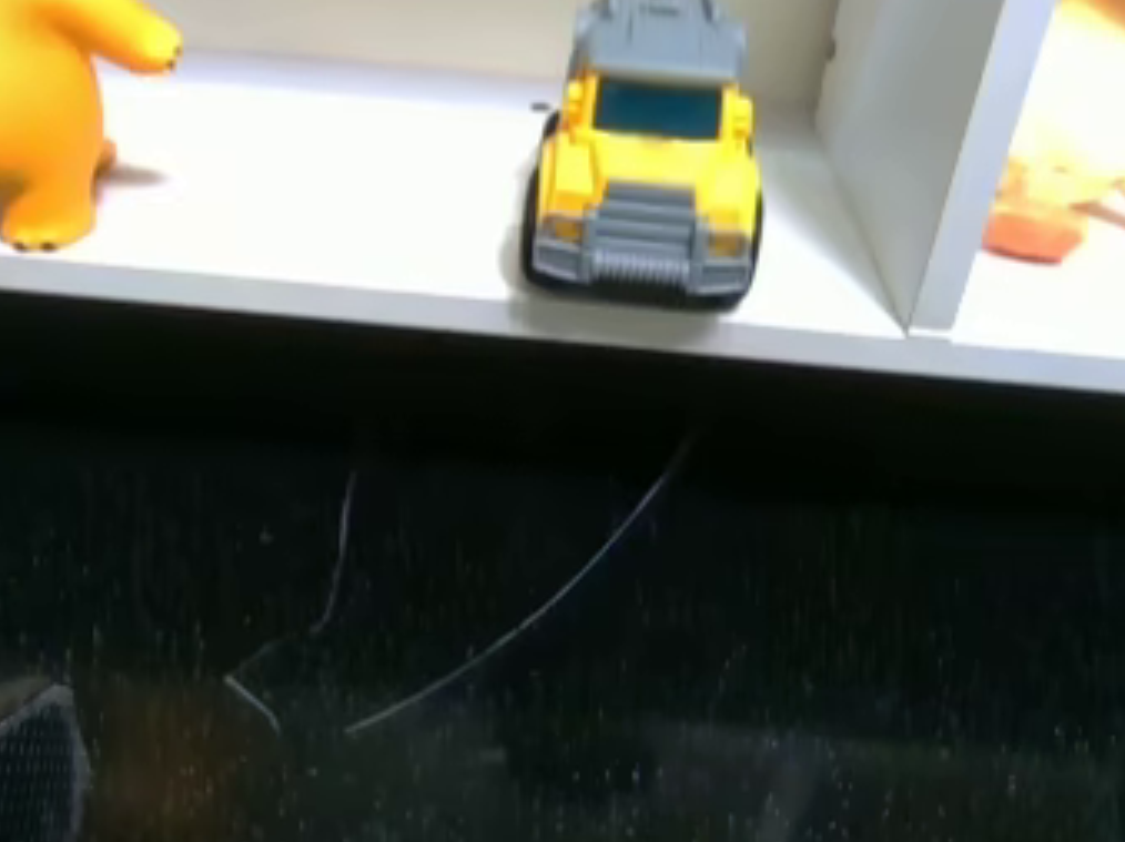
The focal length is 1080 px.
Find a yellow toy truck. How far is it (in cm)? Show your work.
Position in the image: (640, 227)
Opposite edges: (548, 127), (750, 152)
Span in the image = √((750 - 548)² + (152 - 127)²) = 204 px
Real span ≈ 5.3 cm
Distance from the camera = focal length · real span / span in the image = 1080 · 5.3 / 204 = 28.1 cm
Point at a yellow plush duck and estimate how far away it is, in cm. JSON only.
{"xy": [1083, 151], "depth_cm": 33.5}
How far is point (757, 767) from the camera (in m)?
0.29
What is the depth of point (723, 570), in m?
0.35
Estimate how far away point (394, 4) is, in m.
0.44
